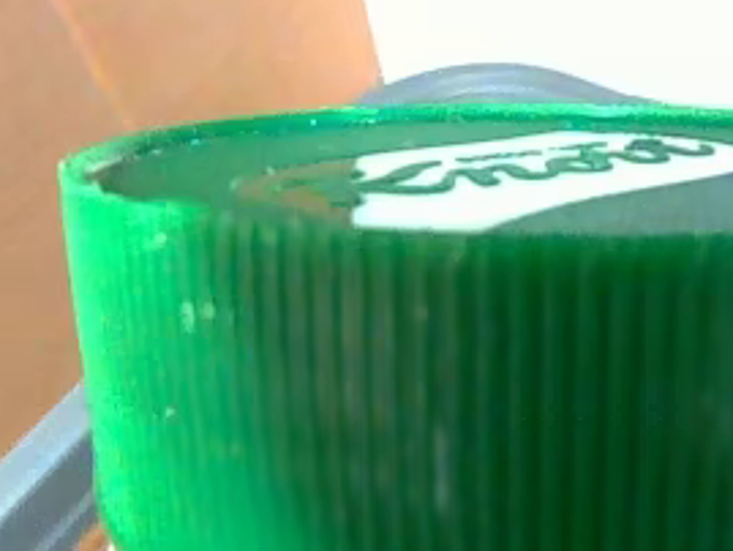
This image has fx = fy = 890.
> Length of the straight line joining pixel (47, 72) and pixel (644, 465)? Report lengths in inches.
About 21.9 inches
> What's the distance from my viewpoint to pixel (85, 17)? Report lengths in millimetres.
About 565 millimetres
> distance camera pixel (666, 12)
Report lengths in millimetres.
About 543 millimetres
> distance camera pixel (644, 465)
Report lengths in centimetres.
About 4.8 centimetres
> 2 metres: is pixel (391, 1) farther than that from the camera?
No
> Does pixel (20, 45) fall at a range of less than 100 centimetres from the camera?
Yes
